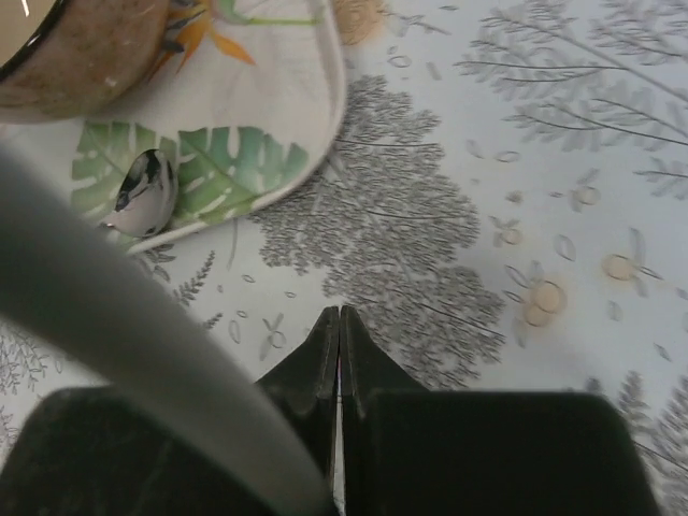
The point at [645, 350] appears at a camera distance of 5.3 in.
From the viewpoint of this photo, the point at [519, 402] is 1.3 in away.
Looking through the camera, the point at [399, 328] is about 6.3 in away.
